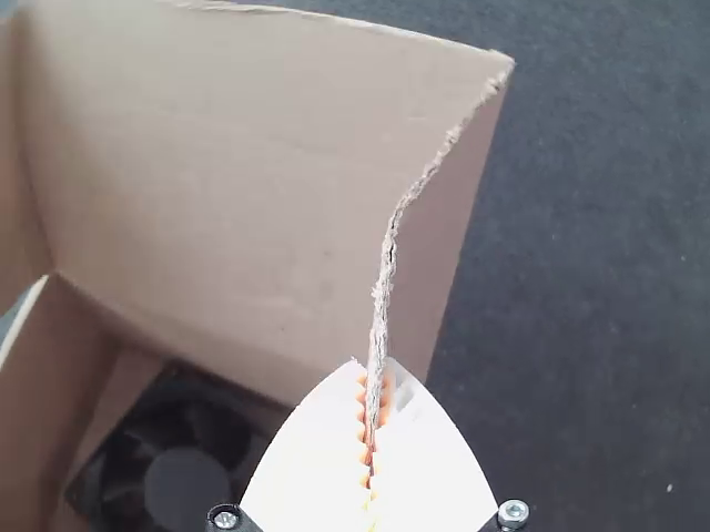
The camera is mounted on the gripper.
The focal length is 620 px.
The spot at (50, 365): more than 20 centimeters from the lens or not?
yes

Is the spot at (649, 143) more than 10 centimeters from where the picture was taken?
yes

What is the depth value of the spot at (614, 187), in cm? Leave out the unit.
33.4

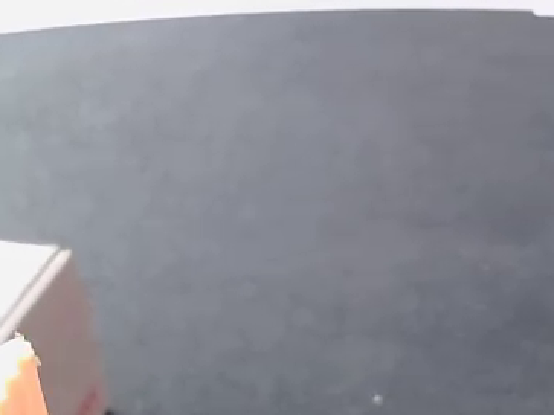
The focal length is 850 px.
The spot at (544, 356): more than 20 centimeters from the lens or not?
yes

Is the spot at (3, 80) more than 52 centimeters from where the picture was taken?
yes

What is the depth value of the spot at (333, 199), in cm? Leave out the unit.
55.0

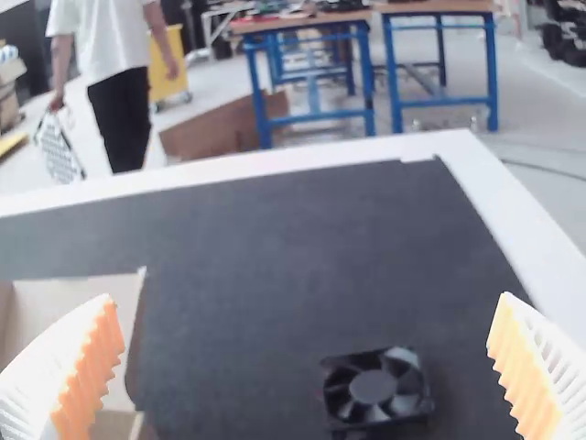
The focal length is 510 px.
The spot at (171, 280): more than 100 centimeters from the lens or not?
no

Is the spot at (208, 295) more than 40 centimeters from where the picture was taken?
yes

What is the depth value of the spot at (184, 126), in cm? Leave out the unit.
287.9

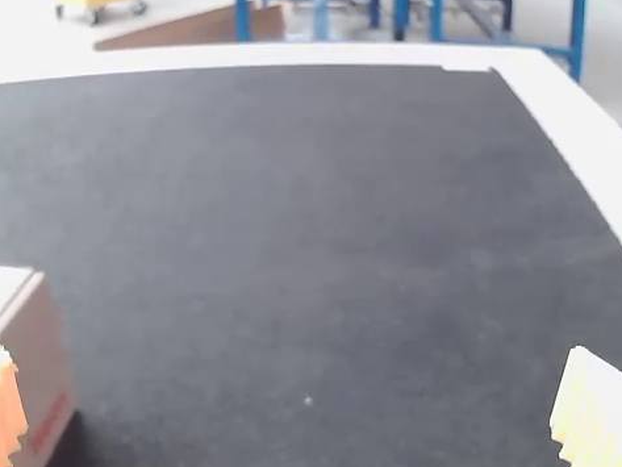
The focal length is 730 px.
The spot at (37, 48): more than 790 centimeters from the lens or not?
no

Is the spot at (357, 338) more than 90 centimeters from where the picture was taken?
no

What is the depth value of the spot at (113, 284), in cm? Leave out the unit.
48.2

